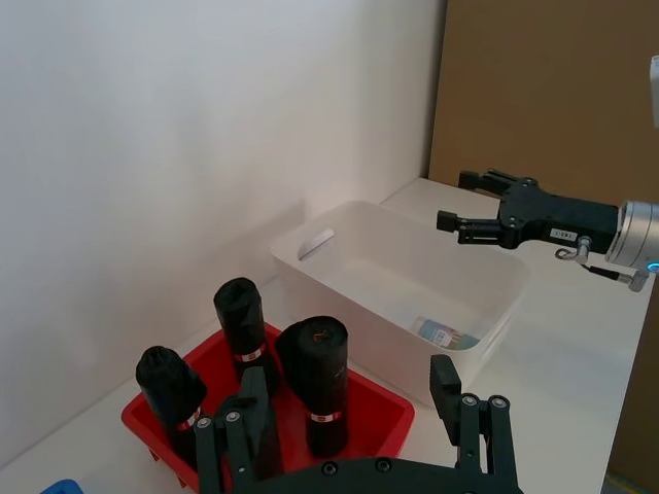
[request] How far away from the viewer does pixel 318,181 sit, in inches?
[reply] Somewhere near 27.3 in.
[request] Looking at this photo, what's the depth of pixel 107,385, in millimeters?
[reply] Looks like 496 mm.
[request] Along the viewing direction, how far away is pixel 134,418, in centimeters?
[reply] Roughly 39.4 cm.
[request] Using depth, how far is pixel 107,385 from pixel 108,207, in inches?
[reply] approx 9.0 in
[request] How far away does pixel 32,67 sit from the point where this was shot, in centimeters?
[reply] Approximately 33.7 cm.
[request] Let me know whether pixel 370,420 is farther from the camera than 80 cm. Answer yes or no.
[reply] No
